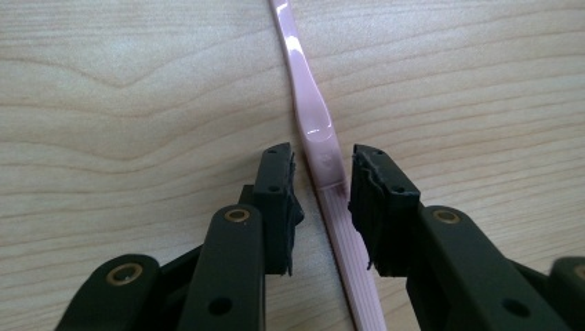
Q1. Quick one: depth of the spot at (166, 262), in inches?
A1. roughly 4 in

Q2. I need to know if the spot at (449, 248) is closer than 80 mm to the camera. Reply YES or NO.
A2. YES

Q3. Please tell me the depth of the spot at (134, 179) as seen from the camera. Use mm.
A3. roughly 105 mm

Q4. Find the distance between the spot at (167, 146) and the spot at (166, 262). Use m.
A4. roughly 0.04 m

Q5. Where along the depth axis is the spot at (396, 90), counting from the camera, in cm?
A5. roughly 12 cm

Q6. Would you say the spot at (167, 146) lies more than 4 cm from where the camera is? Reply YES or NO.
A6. YES

